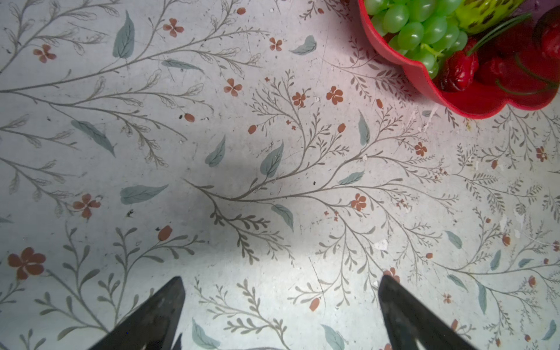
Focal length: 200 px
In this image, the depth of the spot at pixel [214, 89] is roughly 16.1 cm.
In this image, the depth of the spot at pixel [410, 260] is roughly 19.1 cm.
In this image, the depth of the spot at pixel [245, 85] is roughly 16.7 cm.
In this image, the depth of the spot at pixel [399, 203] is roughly 19.3 cm.
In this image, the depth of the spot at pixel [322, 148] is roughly 17.9 cm.
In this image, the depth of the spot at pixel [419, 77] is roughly 15.6 cm.
